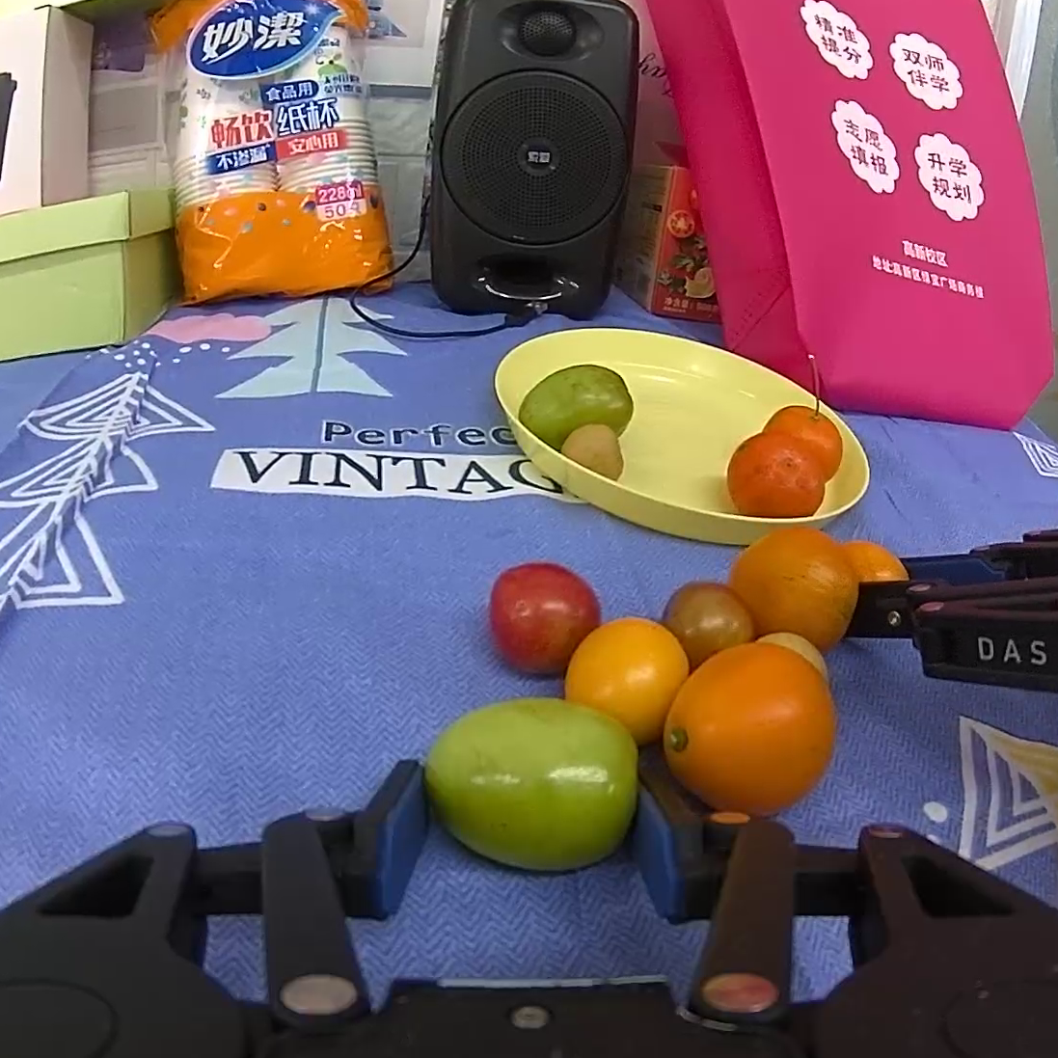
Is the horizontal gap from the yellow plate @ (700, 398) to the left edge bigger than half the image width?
Yes
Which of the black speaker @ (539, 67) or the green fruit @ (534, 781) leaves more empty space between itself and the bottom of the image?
The black speaker
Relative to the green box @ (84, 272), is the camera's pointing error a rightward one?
Yes
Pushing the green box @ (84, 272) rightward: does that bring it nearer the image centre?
Yes
